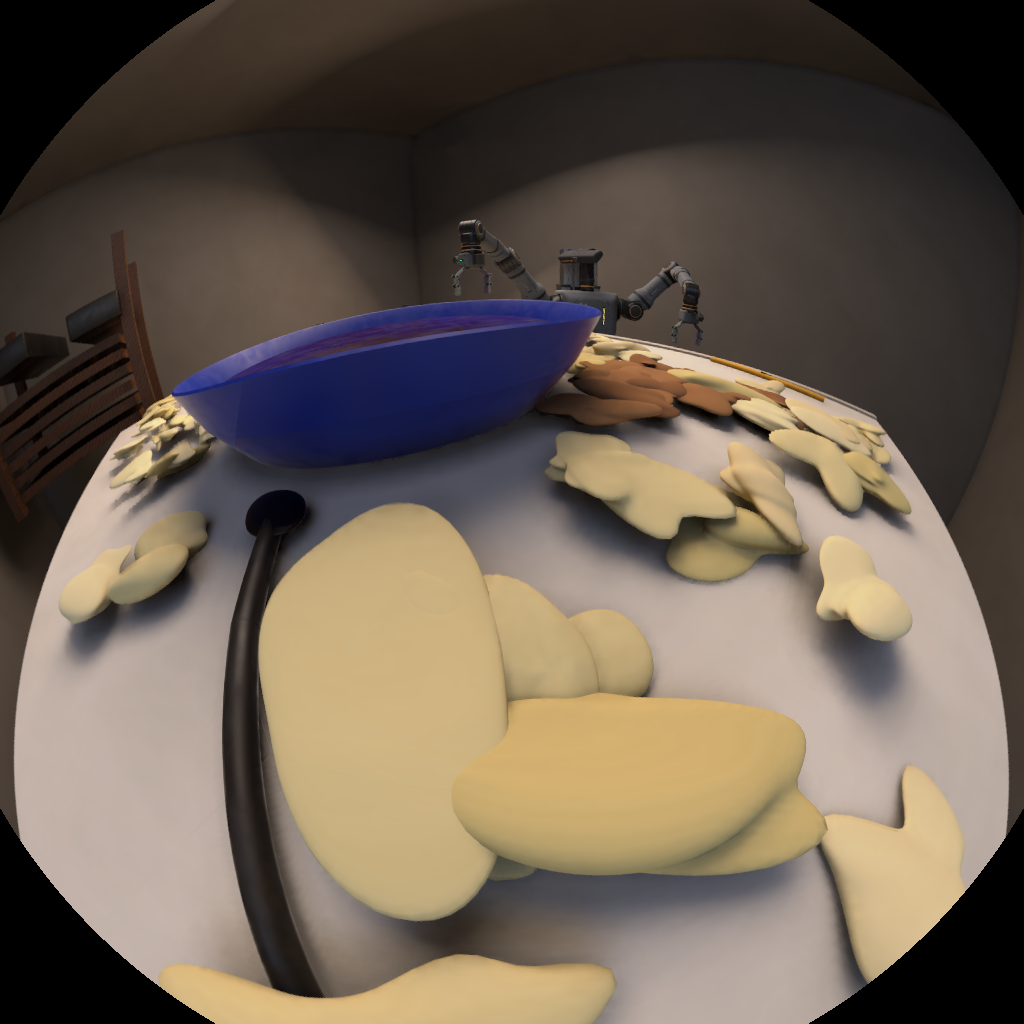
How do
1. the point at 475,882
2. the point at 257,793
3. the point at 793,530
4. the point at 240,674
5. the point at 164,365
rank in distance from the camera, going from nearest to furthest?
the point at 475,882 < the point at 257,793 < the point at 240,674 < the point at 793,530 < the point at 164,365

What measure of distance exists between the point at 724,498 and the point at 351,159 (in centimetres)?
391.8

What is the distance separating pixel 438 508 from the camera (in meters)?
0.308

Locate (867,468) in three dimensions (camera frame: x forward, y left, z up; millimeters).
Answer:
(286, -447, 55)

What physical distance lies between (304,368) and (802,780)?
0.421m

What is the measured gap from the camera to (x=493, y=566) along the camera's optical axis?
0.818ft

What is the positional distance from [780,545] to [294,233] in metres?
3.537

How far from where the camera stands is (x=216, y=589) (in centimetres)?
22.4

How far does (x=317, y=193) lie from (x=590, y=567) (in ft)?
11.944

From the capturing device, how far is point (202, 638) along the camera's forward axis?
0.184 meters

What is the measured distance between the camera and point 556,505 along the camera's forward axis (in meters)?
0.307

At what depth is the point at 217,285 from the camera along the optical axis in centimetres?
166.6

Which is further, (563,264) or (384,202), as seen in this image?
(384,202)

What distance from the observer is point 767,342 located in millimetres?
1585

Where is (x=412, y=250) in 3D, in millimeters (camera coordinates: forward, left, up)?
(2864, 1017, 2672)

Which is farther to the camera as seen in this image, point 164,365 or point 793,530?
point 164,365

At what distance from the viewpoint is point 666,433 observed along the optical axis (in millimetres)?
430

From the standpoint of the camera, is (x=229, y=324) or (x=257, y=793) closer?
(x=257, y=793)

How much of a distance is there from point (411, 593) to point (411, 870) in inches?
4.91

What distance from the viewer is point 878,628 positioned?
0.398 ft

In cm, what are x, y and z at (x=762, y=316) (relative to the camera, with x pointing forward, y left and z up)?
(152.3, -148.6, 115.9)

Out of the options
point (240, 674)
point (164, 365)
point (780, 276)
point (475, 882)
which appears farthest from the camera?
point (164, 365)

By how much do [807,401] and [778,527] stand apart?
0.710 meters
